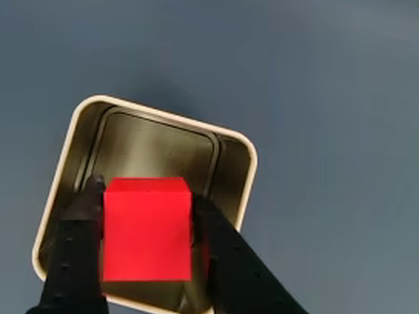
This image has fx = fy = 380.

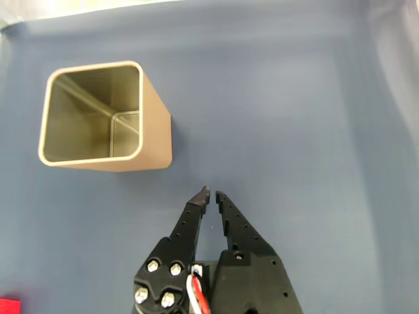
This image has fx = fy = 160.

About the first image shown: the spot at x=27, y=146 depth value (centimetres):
19.3
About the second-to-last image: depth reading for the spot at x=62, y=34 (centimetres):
18.6
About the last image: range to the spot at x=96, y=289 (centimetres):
16.2
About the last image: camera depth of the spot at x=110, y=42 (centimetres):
19.7
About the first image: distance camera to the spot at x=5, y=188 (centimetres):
19.5
